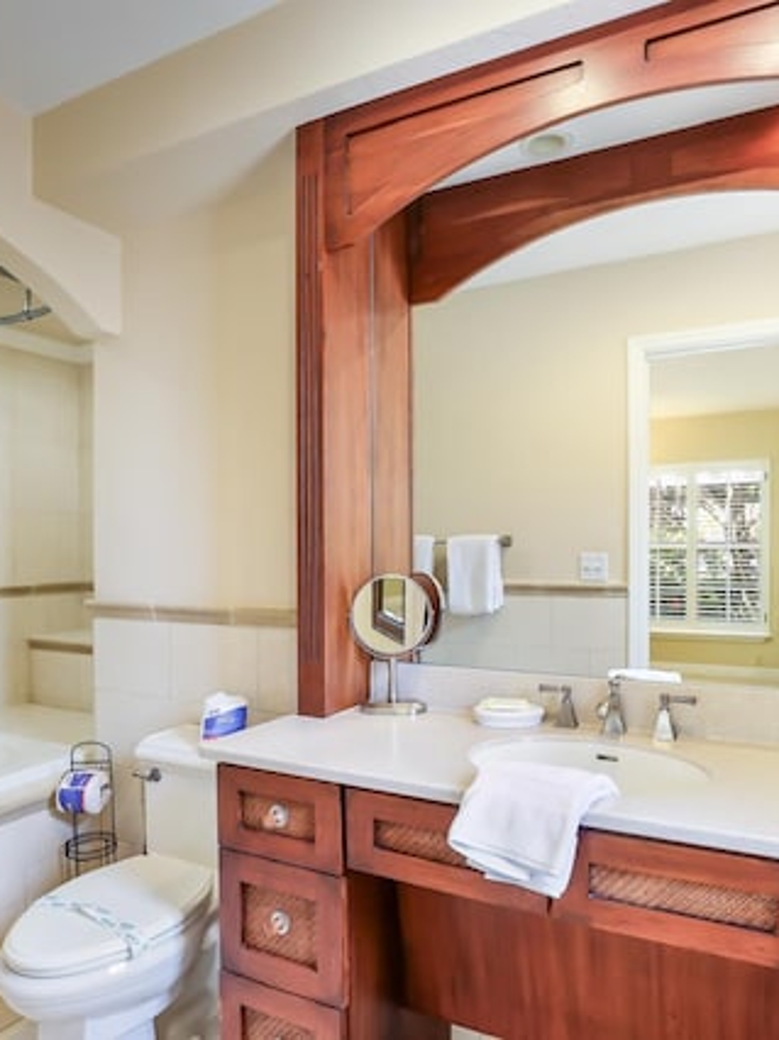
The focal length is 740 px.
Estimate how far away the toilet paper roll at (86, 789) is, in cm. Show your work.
Endpoints: (55, 792), (111, 792)
Actual size: about 17.2 cm
Apparent size = 111 - 55 = 56 px
Distance from the camera = focal length * actual size / apparent size = 740 * 17.2 / 56 = 227.3 cm
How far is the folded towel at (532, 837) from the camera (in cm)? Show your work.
Endpoints: (551, 764), (498, 882)
Actual size: about 20.0 cm
Apparent size = sqrt((551 - 498)^2 + (882 - 764)^2) = 129 px
Distance from the camera = focal length * actual size / apparent size = 740 * 20.0 / 129 = 114.7 cm
